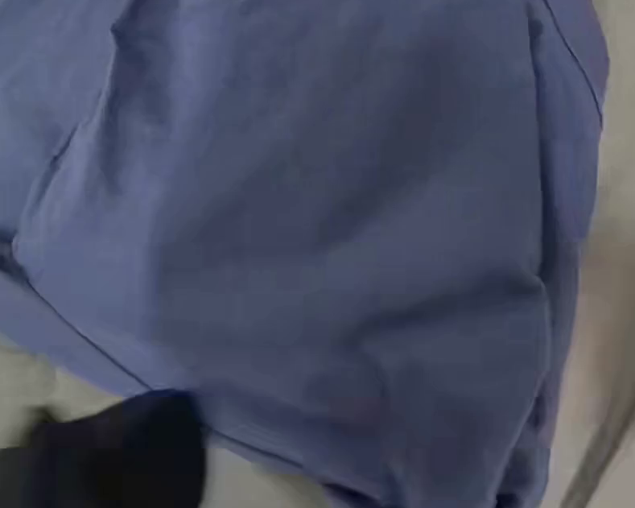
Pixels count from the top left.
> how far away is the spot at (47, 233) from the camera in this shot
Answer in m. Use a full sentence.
The photo places the spot at (47, 233) at a depth of 0.247 m.
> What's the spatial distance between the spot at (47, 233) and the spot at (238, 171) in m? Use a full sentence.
The direct distance between the spot at (47, 233) and the spot at (238, 171) works out to 0.137 m.
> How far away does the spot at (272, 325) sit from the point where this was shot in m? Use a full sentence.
Looking through the camera, the spot at (272, 325) is about 0.185 m away.
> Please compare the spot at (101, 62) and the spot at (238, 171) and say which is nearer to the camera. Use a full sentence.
Of the spot at (101, 62) and the spot at (238, 171), the camera is closer to the spot at (238, 171).
